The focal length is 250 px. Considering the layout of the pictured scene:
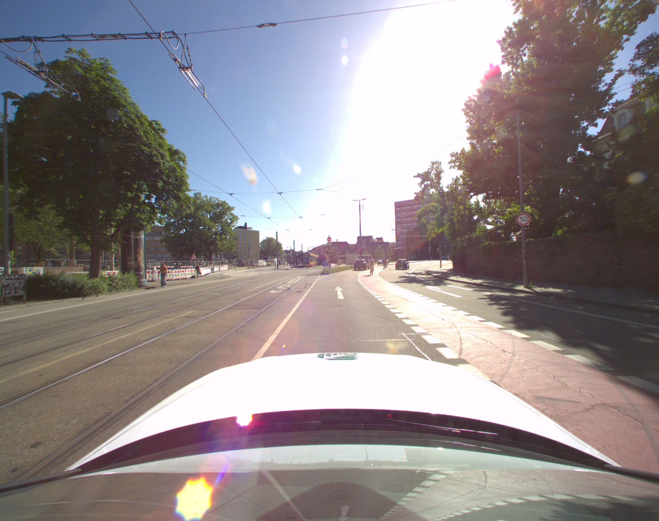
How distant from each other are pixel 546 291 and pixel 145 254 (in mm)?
23859

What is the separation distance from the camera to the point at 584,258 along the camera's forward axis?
37.8 ft

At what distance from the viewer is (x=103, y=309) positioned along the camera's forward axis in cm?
864

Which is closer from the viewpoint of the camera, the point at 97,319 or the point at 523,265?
the point at 97,319

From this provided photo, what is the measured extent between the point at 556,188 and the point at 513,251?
4.91 metres

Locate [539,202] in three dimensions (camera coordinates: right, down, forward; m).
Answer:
(14.66, -4.02, 17.64)

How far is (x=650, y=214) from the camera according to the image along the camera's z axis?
875 cm

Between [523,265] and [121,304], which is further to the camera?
[523,265]

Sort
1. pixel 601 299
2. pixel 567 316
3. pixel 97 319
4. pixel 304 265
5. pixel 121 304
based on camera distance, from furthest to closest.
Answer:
pixel 304 265, pixel 121 304, pixel 601 299, pixel 97 319, pixel 567 316

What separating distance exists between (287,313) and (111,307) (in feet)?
24.2

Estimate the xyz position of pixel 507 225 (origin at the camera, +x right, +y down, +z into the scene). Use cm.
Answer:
(1270, -245, 1801)

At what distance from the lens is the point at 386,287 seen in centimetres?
1379

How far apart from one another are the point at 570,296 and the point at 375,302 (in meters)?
7.21

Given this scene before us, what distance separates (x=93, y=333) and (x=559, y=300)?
14.0m

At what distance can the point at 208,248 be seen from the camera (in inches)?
2696

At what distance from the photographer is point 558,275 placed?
12870 mm

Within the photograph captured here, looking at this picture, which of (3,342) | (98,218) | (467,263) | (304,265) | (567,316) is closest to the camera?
(3,342)

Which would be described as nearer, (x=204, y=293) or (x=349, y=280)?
(x=204, y=293)

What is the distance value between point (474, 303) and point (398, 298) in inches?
104

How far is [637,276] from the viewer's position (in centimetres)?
952

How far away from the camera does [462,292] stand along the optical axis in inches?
449

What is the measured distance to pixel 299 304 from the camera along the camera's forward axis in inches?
339

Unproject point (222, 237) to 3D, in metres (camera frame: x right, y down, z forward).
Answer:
(-30.60, -5.86, 67.69)
